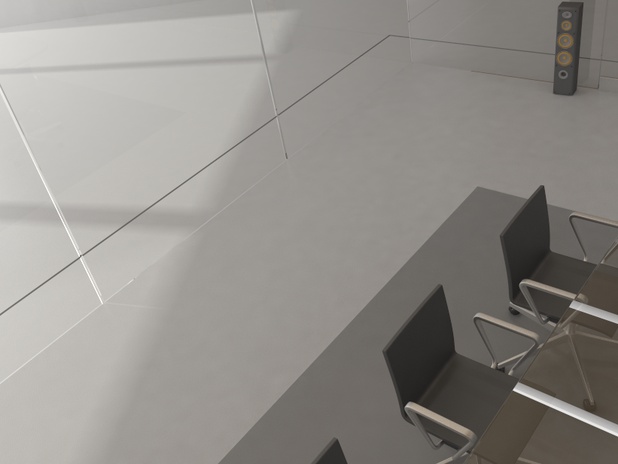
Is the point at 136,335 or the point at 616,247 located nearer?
the point at 616,247

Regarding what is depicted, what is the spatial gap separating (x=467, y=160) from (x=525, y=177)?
46 centimetres

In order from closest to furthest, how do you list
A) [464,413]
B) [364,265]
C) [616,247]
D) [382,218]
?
[464,413], [616,247], [364,265], [382,218]

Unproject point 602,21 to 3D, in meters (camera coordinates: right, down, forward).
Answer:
(2.18, -1.56, 5.07)

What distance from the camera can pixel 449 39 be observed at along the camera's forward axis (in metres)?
5.97

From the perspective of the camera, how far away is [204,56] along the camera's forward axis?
14.4 feet

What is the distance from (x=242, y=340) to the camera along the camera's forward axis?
150 inches

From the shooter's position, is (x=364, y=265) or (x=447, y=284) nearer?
(x=447, y=284)

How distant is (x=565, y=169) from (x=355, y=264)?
163cm

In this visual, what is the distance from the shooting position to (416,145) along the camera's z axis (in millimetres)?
5178

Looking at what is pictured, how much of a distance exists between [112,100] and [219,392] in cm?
182

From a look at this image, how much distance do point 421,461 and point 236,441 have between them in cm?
90

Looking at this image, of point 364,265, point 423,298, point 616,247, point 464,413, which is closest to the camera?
point 464,413

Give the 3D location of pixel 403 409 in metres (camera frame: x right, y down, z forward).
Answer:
(0.37, 0.71, 2.68)

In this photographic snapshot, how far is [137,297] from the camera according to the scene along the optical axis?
428cm

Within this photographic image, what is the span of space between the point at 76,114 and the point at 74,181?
1.30ft

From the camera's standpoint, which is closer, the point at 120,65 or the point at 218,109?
the point at 120,65

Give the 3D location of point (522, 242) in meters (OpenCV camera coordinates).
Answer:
(0.97, 0.05, 3.08)

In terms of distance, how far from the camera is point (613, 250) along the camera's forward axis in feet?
9.37

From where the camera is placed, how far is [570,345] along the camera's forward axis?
2.50 m

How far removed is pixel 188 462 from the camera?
3218mm

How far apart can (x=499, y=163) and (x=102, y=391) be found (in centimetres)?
307

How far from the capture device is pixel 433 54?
6163 mm
